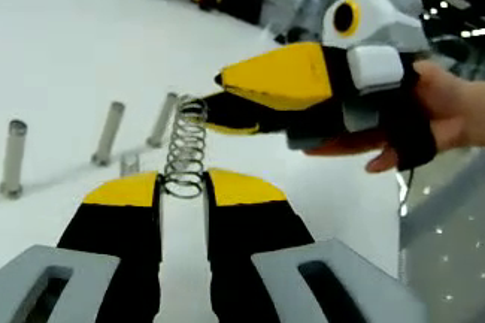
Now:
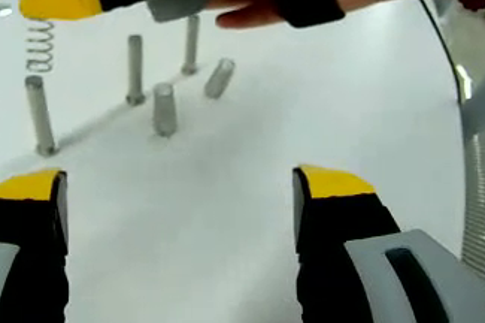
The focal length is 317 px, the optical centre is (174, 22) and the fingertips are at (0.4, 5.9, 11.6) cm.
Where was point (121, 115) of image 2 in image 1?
[85, 173]
